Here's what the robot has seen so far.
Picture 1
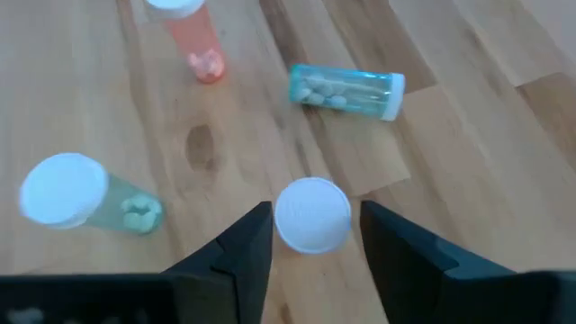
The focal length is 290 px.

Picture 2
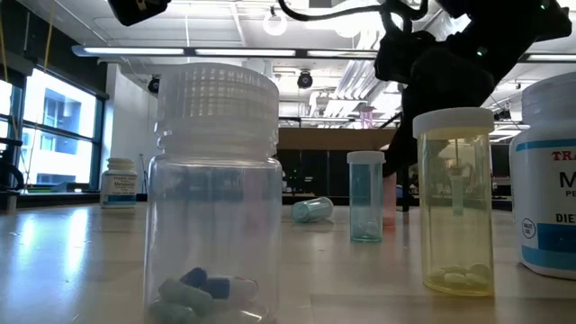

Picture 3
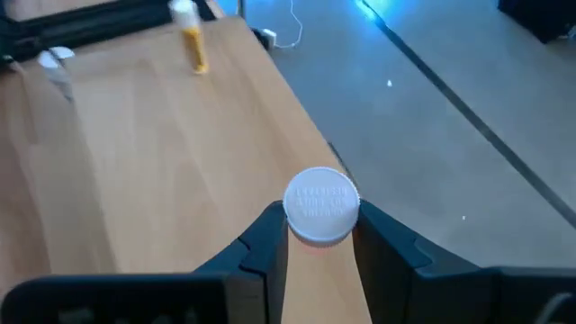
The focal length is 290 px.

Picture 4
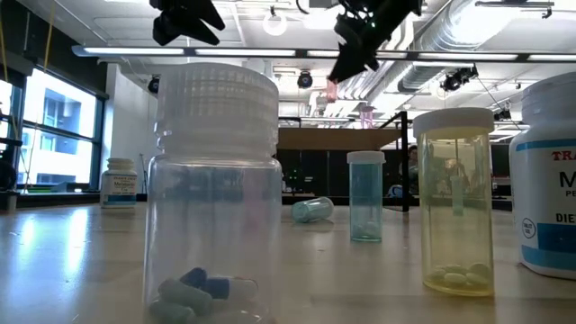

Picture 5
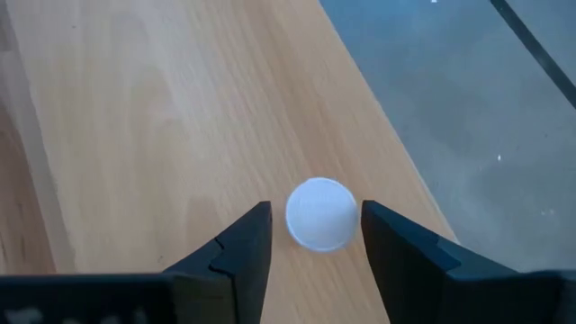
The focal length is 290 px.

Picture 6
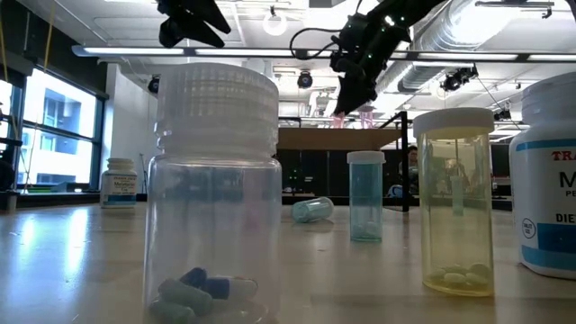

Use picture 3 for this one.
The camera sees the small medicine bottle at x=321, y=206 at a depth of 10 centimeters.
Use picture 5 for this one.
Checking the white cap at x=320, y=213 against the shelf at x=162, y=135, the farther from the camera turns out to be the shelf.
